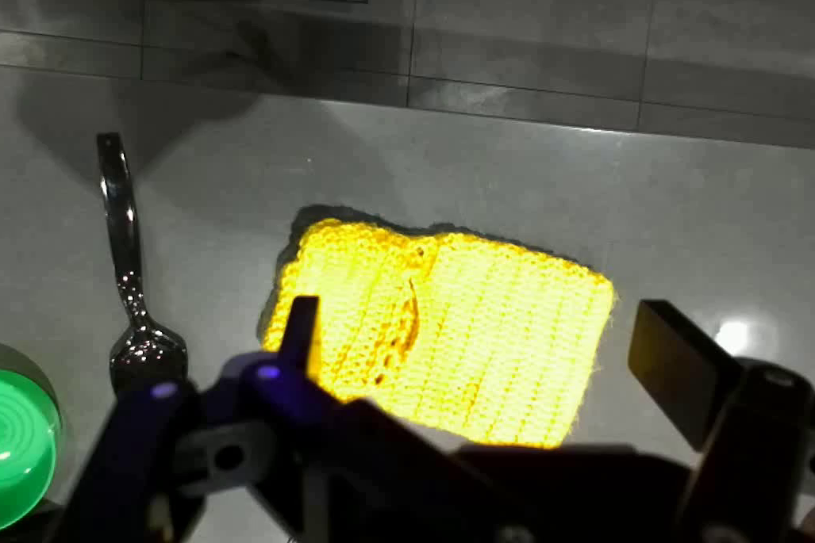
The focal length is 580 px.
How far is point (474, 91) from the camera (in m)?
1.376
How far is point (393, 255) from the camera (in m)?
0.448
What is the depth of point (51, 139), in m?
0.430
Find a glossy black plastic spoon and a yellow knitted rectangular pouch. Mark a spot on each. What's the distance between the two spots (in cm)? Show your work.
Glossy black plastic spoon: at (148, 351), depth: about 44.8 cm
Yellow knitted rectangular pouch: at (462, 315), depth: about 47.6 cm
Gap across the image: about 24.7 cm
Depth gap = 47.6 - 44.8 = 2.8 cm
Distance = sqrt(gap across the image^2 + depth gap^2) = sqrt(24.7^2 + 2.8^2) = 24.9 cm
